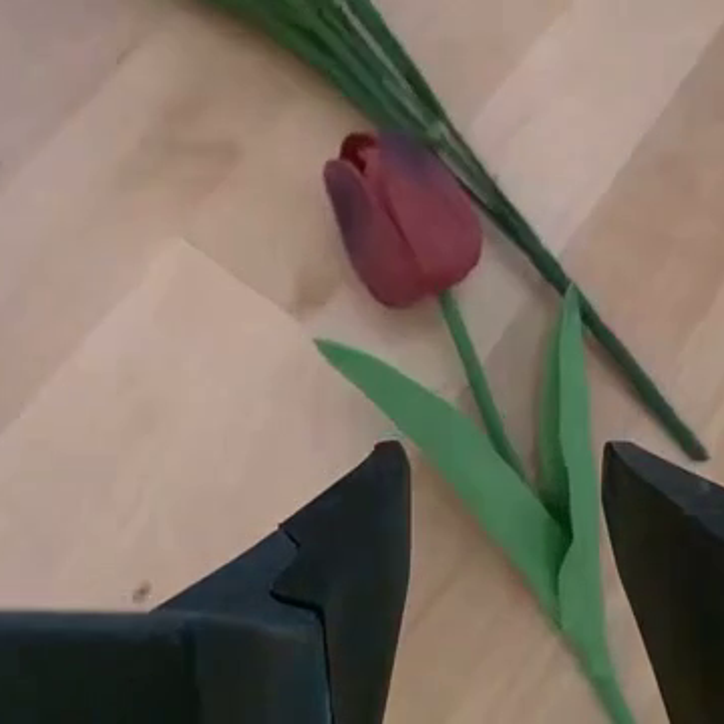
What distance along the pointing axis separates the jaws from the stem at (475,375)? 7.9cm from the fingertips.
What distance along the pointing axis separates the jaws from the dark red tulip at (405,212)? 6.7cm from the fingertips.
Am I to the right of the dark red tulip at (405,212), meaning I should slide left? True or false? true
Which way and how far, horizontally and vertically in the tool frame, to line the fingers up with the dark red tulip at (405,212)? It's 2.0cm left and 3.7cm up in the gripper's frame.
